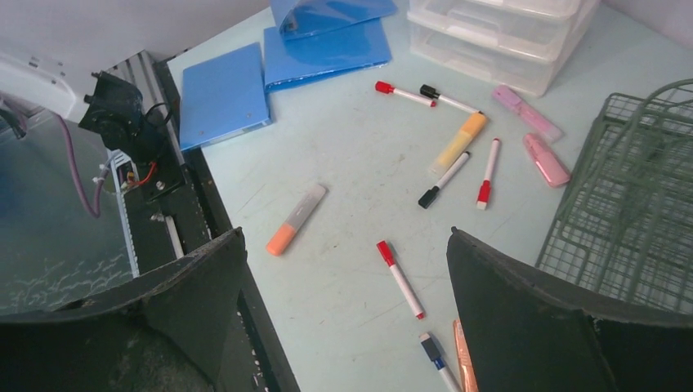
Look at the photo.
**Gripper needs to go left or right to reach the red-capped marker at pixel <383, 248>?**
right

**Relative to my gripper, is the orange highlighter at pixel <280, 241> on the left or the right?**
left

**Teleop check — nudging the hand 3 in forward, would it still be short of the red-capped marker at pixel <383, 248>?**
yes

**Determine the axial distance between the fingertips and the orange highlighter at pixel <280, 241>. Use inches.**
6.8 in

